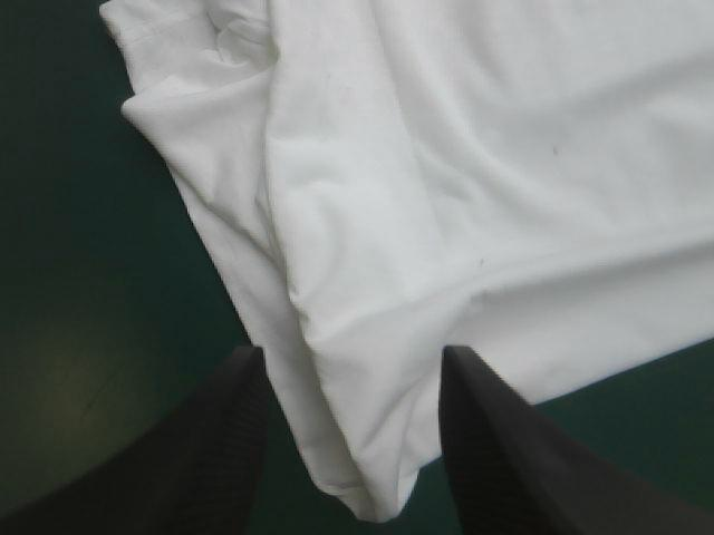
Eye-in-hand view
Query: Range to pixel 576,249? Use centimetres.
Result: Depth: 30.1 cm.
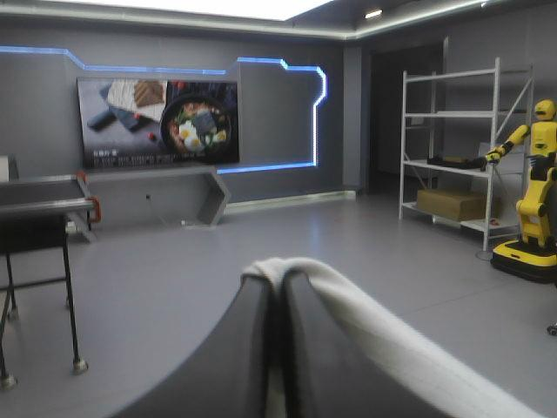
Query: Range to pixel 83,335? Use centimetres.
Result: Depth: 230.3 cm.
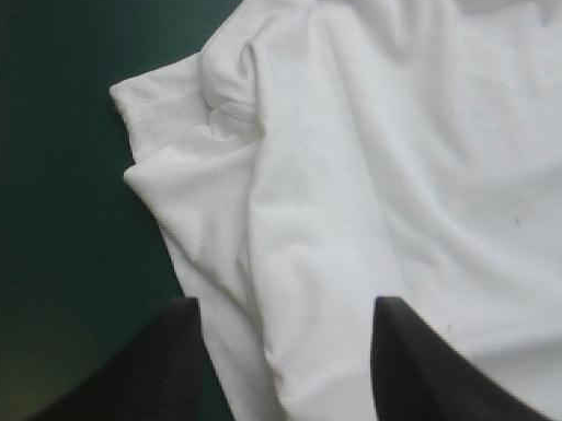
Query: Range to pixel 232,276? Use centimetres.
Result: Depth: 29.1 cm.
